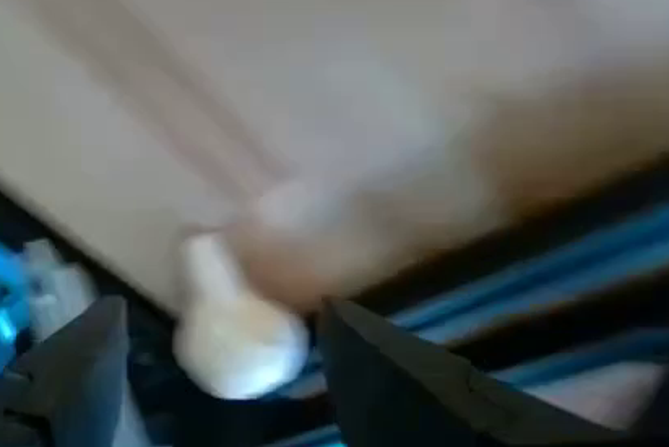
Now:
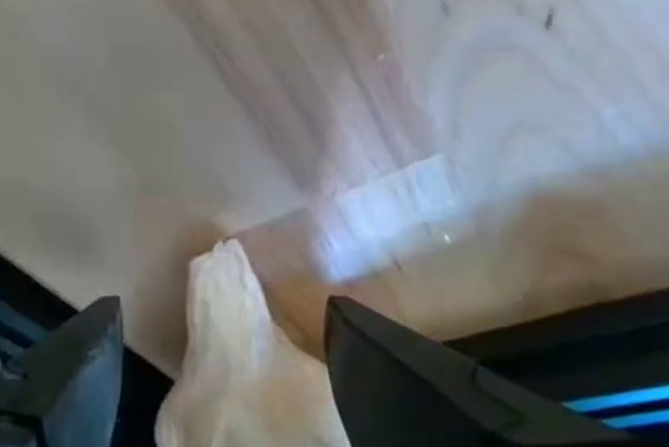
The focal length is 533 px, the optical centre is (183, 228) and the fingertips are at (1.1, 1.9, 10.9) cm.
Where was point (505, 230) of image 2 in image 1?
[352, 212]
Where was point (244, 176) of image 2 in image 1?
[200, 195]
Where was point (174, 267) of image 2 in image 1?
[174, 247]
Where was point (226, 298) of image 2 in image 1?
[209, 268]
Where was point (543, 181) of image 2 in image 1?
[357, 185]
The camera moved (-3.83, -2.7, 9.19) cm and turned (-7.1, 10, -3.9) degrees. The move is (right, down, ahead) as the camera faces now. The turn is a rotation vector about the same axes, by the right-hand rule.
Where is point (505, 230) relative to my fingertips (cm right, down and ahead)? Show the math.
In image 1: (352, 212)
Lens distortion: small
With the camera's turn undone = (352, 212) rotated by (7.1, -10, 3.9) degrees = (258, 155)
Shift in x = 258 - 505 = -247 px
Pixels from centre = 258 - 183 = 75 px
Depth = (focal length * move right - pixels from centre * move ahead) / shift = (533 * (-3.83) - 75 * 9.19) / (-247) = (-2041.39 - 689.25) / (-247) = -2730.64 / (-247) = 11.1 cm
Right of the camera = (x - centre x) * depth / focal length = (505 - 183) * 11.1 / 533 = 6.7 cm
Down from the camera = (y - centre y) * depth / focal length = (230 - 228) * 11.1 / 533 = 0.0 cm
Offset = (right, down, depth) - fingertips = (6.7, 0.0, 11.1) - (1.1, 1.9, 10.9) = (5.6, -1.9, 0.2) cm
Between the fingers? no
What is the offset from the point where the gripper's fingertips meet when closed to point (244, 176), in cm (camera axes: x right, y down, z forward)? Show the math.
In image 1: (200, 195)
Lens distortion: small
With the camera's turn undone = (200, 195) rotated by (7.1, -10, 3.9) degrees = (111, 125)
Shift in x = 111 - 244 = -133 px
Pixels from centre = 111 - 183 = -72 px
Depth = (focal length * move right - pixels from centre * move ahead) / shift = (533 * (-3.83) - (-72) * 9.19) / (-133) = (-2041.39 - (-661.68)) / (-133) = -1379.71 / (-133) = 10.4 cm
Right of the camera = (x - centre x) * depth / focal length = (244 - 183) * 10.4 / 533 = 1.2 cm
Down from the camera = (y - centre y) * depth / focal length = (176 - 228) * 10.4 / 533 = -1.0 cm
Offset = (right, down, depth) - fingertips = (1.2, -1.0, 10.4) - (1.1, 1.9, 10.9) = (0.1, -2.9, -0.5) cm
Between the fingers? no
